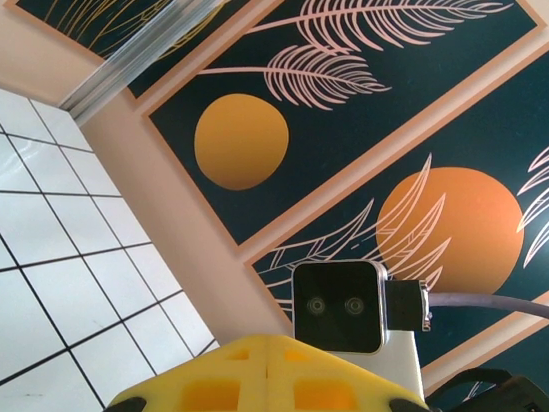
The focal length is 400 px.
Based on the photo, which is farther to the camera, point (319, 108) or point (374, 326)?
point (319, 108)

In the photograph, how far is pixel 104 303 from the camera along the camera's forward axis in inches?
19.02

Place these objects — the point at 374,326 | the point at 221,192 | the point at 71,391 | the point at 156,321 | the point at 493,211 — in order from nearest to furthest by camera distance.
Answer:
1. the point at 374,326
2. the point at 71,391
3. the point at 156,321
4. the point at 493,211
5. the point at 221,192

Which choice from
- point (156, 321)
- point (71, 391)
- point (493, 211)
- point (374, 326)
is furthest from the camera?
point (493, 211)

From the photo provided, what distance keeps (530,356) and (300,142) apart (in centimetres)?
51.1

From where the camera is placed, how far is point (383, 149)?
677mm

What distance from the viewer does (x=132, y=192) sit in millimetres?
741

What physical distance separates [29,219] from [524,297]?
0.725 meters

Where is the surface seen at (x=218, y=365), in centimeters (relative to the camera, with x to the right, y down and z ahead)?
(-1.1, 3.0, 7.3)

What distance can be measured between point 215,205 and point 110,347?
0.343 meters

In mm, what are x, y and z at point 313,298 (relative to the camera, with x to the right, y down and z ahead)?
(19, 44, 189)

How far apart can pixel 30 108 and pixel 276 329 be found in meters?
0.556

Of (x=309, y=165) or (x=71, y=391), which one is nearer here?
(x=71, y=391)

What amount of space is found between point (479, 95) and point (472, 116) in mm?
35

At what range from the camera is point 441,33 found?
65.9 cm

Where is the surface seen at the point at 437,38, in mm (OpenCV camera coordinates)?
(269, -276, 660)

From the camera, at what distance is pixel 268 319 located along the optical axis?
71.4cm

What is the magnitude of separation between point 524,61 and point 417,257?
35.3cm

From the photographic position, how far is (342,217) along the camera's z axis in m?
0.691

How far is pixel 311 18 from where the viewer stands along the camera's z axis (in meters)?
0.703

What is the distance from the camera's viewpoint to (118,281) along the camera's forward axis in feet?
1.757

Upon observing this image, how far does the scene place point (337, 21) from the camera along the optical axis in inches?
27.30
